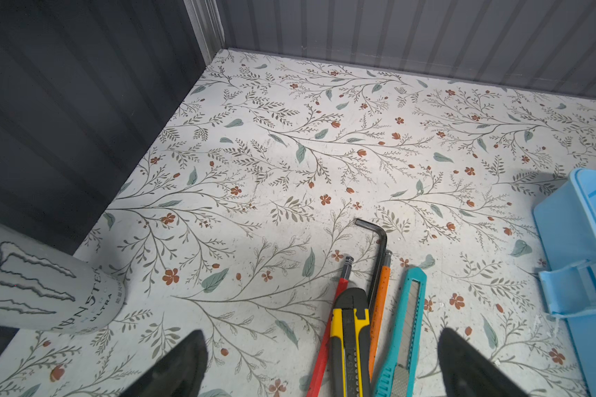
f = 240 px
Thinking about the white can located at (48, 292), would the orange screwdriver located at (382, 289) need to go farther away from the camera or closer to the camera to end up in the same spot? -> Closer.
In the picture, would the orange screwdriver located at (382, 289) be moved right or left to get to the white can located at (48, 292)? -> Left.
